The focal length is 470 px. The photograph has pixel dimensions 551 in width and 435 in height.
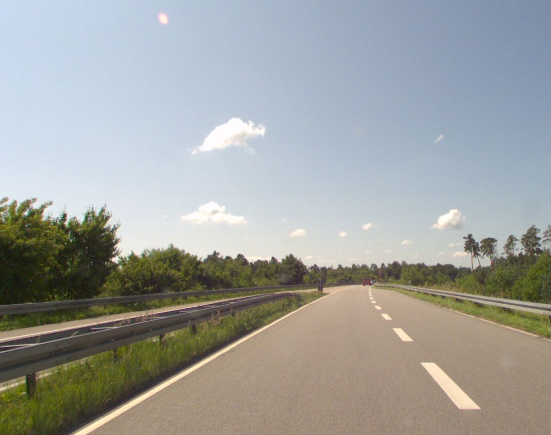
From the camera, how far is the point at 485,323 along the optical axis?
47.5ft

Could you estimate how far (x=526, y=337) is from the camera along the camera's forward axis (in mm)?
10951

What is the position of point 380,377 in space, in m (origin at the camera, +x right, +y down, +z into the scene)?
(1.62, 2.41, 6.84)

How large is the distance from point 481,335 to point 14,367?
10506mm

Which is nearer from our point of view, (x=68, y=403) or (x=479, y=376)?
(x=68, y=403)

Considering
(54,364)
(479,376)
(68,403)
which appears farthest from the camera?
(479,376)

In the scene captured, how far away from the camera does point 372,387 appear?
622 cm

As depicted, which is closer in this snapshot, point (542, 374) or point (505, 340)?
point (542, 374)

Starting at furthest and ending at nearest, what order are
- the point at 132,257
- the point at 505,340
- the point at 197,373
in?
the point at 132,257
the point at 505,340
the point at 197,373

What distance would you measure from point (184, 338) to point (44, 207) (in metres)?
19.4

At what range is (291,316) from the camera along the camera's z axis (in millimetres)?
19111

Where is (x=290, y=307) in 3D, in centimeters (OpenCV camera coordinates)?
(83, 438, 2295)

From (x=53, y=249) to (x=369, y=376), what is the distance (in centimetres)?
1821

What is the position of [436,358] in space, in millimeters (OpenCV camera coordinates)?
(3037, 2616, 8332)

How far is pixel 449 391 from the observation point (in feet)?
19.1

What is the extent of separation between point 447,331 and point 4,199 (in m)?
18.5

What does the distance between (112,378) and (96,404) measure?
0.86m

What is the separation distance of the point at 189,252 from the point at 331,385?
176 feet

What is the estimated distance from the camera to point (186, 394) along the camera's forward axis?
6236 millimetres

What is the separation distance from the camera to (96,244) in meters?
26.8

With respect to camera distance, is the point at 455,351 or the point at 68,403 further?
the point at 455,351

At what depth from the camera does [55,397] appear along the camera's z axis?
17.8ft

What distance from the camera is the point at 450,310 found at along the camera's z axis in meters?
20.9
